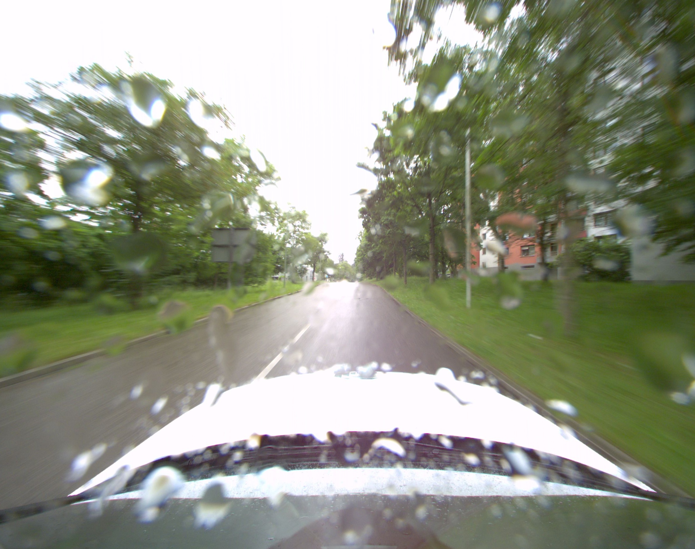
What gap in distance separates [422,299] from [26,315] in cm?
1413

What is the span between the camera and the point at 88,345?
509 cm

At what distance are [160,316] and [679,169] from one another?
13.8m

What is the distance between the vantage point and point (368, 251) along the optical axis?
4236 centimetres

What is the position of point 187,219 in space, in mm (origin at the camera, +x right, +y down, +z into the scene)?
(-12342, -3970, 19499)

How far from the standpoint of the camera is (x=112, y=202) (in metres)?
11.1

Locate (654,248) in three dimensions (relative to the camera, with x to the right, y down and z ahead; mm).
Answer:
(20538, -1668, 17669)

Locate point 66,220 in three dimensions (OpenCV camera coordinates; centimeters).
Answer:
(-1606, -291, 1460)

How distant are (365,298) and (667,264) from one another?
2012 cm

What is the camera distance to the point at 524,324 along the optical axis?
6155mm

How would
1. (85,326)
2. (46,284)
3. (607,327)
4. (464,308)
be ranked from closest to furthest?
(607,327) → (85,326) → (464,308) → (46,284)

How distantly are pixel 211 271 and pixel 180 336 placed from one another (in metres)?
34.8

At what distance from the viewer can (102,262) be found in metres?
20.6

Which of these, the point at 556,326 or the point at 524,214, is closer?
the point at 556,326

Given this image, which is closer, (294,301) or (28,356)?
(28,356)

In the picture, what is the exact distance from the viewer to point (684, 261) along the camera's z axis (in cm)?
1419

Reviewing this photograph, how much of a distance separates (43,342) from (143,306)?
6561 millimetres

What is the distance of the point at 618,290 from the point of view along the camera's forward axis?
392 inches

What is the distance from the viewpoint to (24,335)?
18.0 ft

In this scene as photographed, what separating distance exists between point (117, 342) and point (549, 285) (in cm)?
1718

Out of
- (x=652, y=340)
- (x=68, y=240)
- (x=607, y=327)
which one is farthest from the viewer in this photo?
(x=68, y=240)

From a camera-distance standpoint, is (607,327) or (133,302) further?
(133,302)

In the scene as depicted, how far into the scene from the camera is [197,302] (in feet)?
38.6
